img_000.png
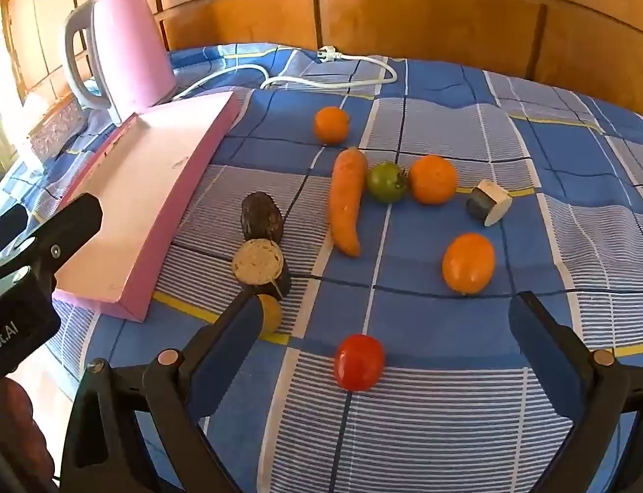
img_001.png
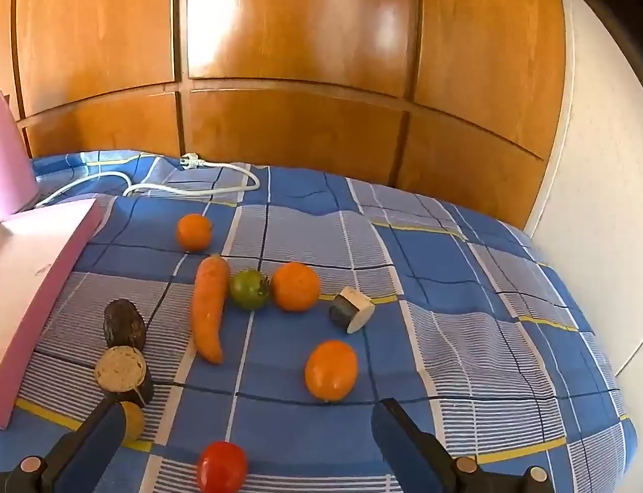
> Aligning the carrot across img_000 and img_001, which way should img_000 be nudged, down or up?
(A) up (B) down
B
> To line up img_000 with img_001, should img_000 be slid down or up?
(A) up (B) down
B
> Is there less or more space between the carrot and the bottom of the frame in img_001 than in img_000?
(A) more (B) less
B
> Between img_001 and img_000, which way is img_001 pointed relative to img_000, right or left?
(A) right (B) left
A
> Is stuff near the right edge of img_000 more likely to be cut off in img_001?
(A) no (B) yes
A
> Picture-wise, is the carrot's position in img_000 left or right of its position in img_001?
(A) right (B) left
A
